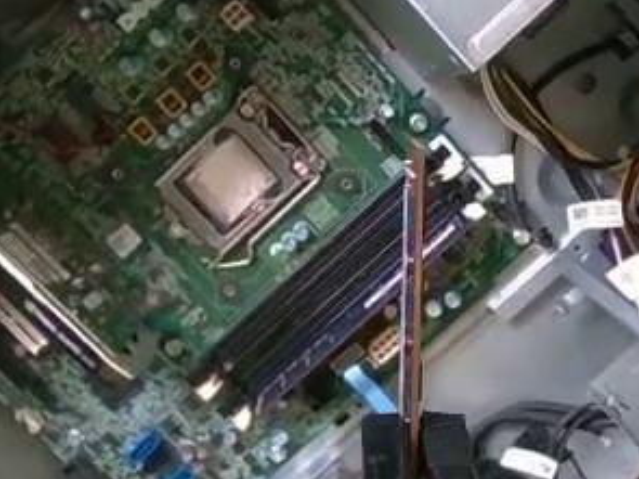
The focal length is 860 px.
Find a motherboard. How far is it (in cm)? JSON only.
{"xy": [135, 180], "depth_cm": 39.7}
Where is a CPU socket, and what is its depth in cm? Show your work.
Position in the image: (254, 165)
Edges: (191, 230), (292, 126)
Span in the image = sqrt((292 - 191)^2 + (230 - 126)^2) = 145 px
Physical span: about 6.7 cm
Depth = focal length * physical span / span in the image = 860 * 6.7 / 145 = 39.7 cm
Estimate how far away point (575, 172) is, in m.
0.394
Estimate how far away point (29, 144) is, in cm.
39.4
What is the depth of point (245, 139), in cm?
39.0
